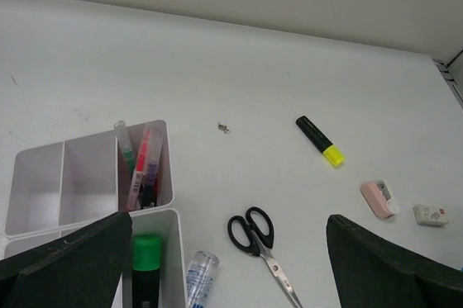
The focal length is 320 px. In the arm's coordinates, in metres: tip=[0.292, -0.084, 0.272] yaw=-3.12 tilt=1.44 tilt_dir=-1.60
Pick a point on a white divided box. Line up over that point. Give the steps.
White divided box: pixel (70, 183)
Spot straight below the gripper: (178, 289)
Gap right in the image ≈ -0.120 m
Gap up in the image ≈ 0.120 m
Image right, in the arm's axes = (cos(yaw), sin(yaw)) = (cos(-3.12), sin(-3.12)) = (-1.000, -0.022)
Image up, in the arm's axes = (-sin(yaw), cos(yaw)) = (0.022, -1.000)
Move = gap right × image right + gap up × image up = -0.120 × (-1.000, -0.022) + 0.120 × (0.022, -1.000) = (0.123, -0.117) m
Target = tip + move = (0.292, -0.084) + (0.123, -0.117) = (0.415, -0.201) m
Distance to move = √(0.123² + (-0.117)²) = 0.170 m
Already lined up (within 0.02 m)? 0.170 ≥ 0.02, so no
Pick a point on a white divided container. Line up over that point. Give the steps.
White divided container: pixel (162, 222)
Spot straight below the gripper: (178, 289)
Gap right in the image ≈ -0.020 m
Gap up in the image ≈ 0.059 m
Image right, in the arm's axes = (cos(yaw), sin(yaw)) = (cos(-3.12), sin(-3.12)) = (-1.000, -0.022)
Image up, in the arm's axes = (-sin(yaw), cos(yaw)) = (0.022, -1.000)
Move = gap right × image right + gap up × image up = -0.020 × (-1.000, -0.022) + 0.059 × (0.022, -1.000) = (0.021, -0.059) m
Target = tip + move = (0.292, -0.084) + (0.021, -0.059) = (0.313, -0.143) m
Distance to move = √(0.021² + (-0.059)²) = 0.063 m
Already lined up (within 0.02 m)? 0.063 ≥ 0.02, so no
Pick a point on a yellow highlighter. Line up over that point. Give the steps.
Yellow highlighter: pixel (320, 140)
Spot straight below the gripper: (178, 289)
Gap right in the image ≈ 0.223 m
Gap up in the image ≈ 0.279 m
Image right, in the arm's axes = (cos(yaw), sin(yaw)) = (cos(-3.12), sin(-3.12)) = (-1.000, -0.022)
Image up, in the arm's axes = (-sin(yaw), cos(yaw)) = (0.022, -1.000)
Move = gap right × image right + gap up × image up = 0.223 × (-1.000, -0.022) + 0.279 × (0.022, -1.000) = (-0.217, -0.284) m
Target = tip + move = (0.292, -0.084) + (-0.217, -0.284) = (0.075, -0.368) m
Distance to move = √((-0.217)² + (-0.284)²) = 0.357 m
Already lined up (within 0.02 m)? 0.357 ≥ 0.02, so no
